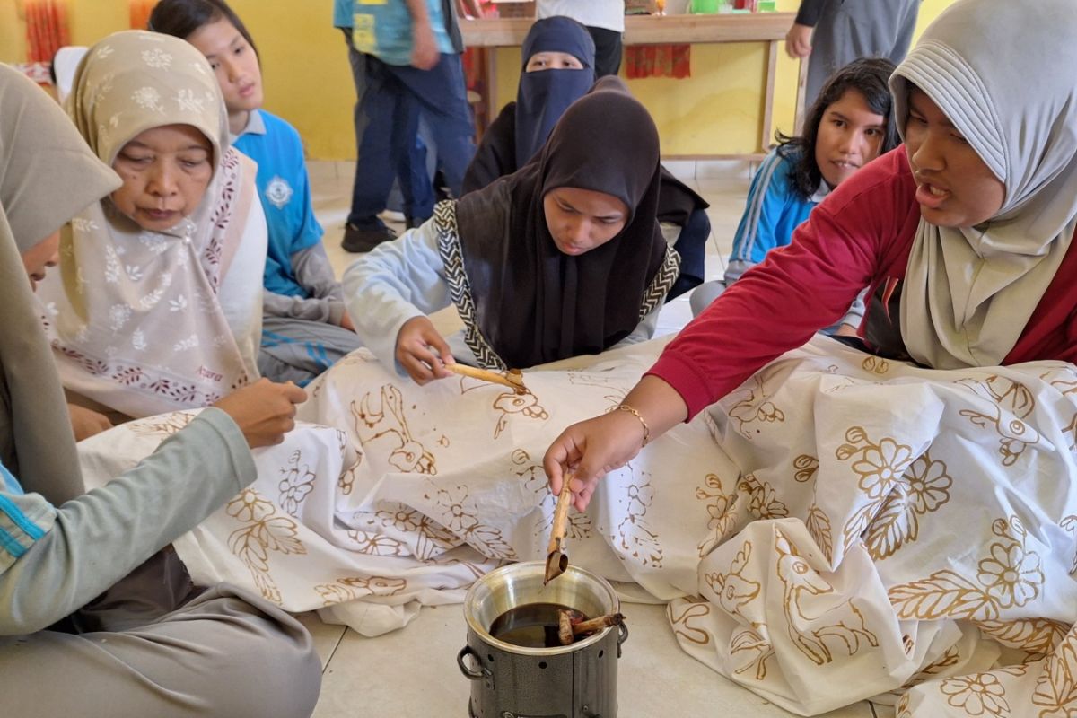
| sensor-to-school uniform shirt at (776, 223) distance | 10.9 feet |
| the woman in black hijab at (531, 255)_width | 1.2 feet |
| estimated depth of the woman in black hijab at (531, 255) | 8.8 feet |
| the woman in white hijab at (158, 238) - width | 1.2 feet |
